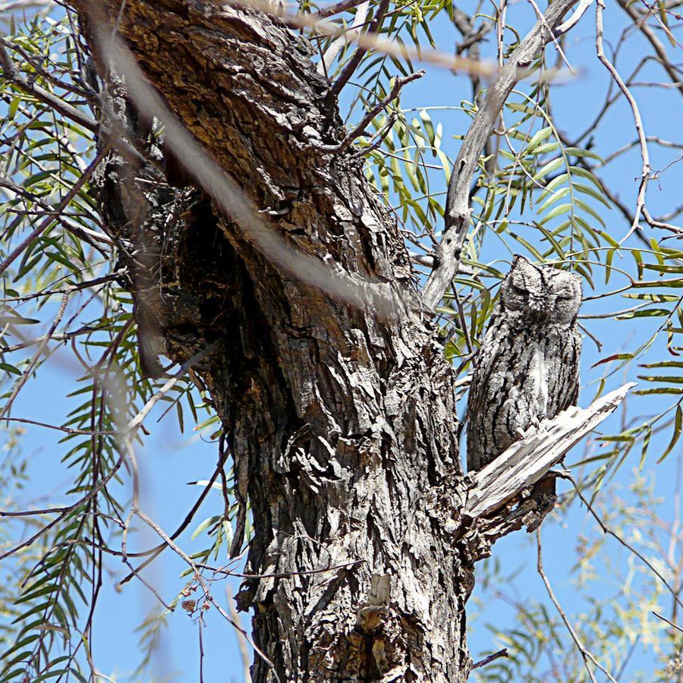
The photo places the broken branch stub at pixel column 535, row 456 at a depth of 1127 mm.
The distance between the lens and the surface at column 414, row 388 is 1053 mm.
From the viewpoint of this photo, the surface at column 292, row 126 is 992 mm away.
